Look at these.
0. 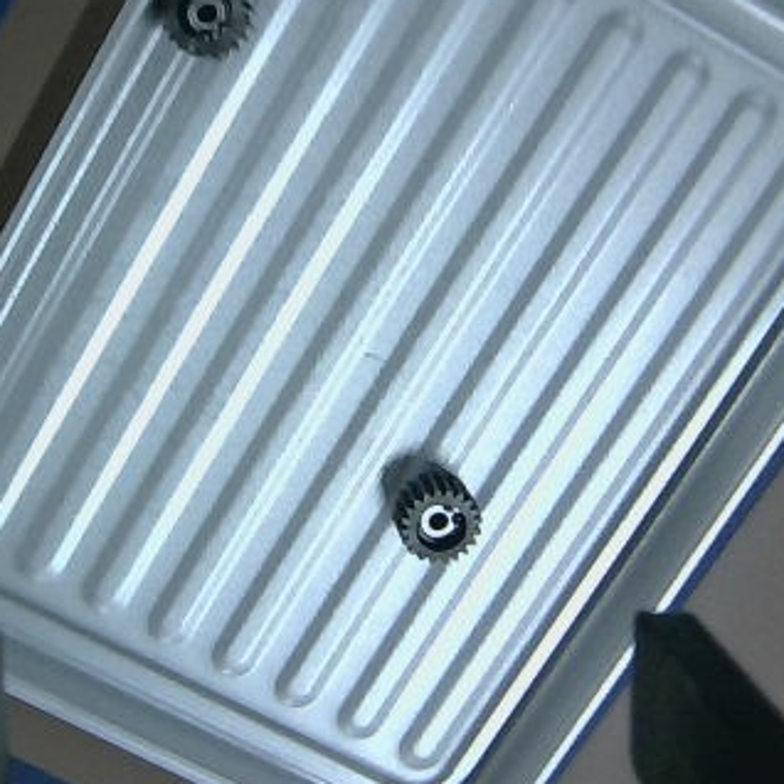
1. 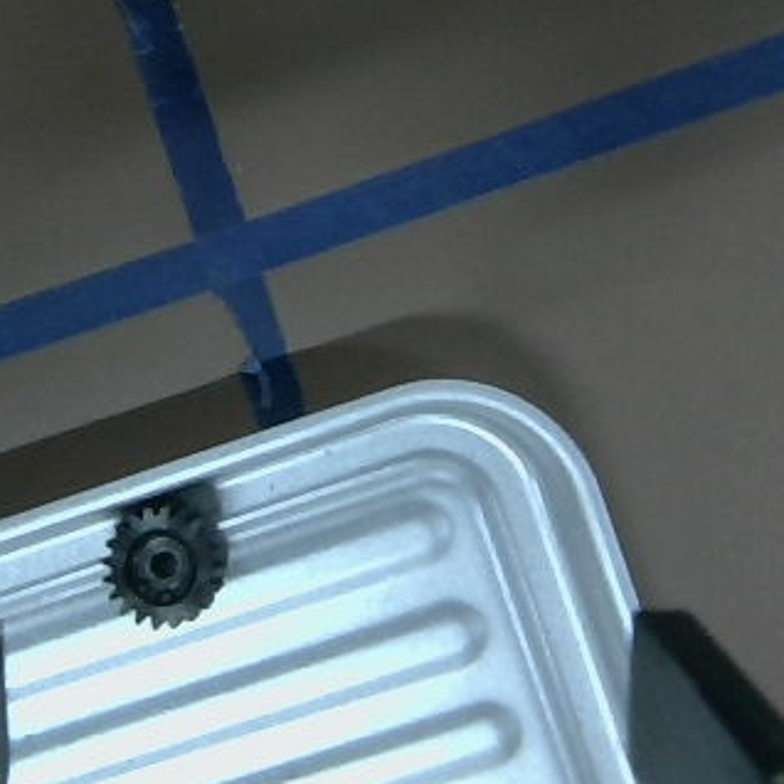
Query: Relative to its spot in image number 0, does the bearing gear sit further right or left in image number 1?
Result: left
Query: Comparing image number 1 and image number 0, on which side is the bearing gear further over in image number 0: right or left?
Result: right
